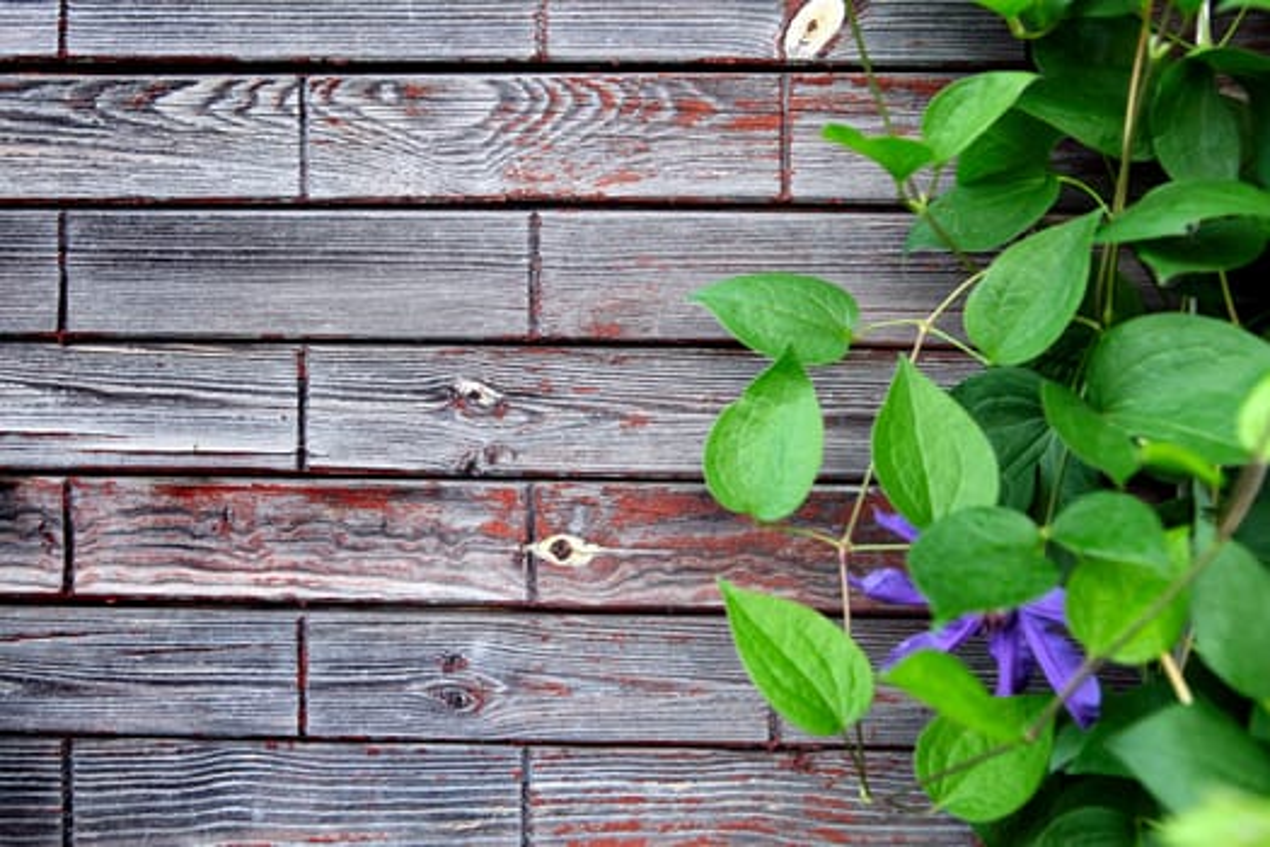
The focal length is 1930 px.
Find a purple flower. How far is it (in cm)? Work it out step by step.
Pixel: (1000, 630)
Edge pixels: (872, 572), (1099, 690)
Span in pixels = sqrt((1099 - 872)^2 + (690 - 572)^2) = 256 px
Physical span: about 11.8 cm
Distance = focal length * physical span / span in pixels = 1930 * 11.8 / 256 = 89.0 cm
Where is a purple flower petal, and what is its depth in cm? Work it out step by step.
Pixel: (1060, 666)
Edge pixels: (1022, 608), (1094, 719)
Span in pixels = sqrt((1094 - 1022)^2 + (719 - 608)^2) = 132 px
Physical span: about 6.1 cm
Distance = focal length * physical span / span in pixels = 1930 * 6.1 / 132 = 89.2 cm
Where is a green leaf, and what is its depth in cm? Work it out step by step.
Pixel: (930, 451)
Edge pixels: (896, 369), (956, 509)
Span in pixels = sqrt((956 - 896)^2 + (509 - 369)^2) = 152 px
Physical span: about 6.5 cm
Distance = focal length * physical span / span in pixels = 1930 * 6.5 / 152 = 82.5 cm
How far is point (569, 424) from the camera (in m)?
1.019
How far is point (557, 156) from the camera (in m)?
1.015
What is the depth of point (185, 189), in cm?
102.7
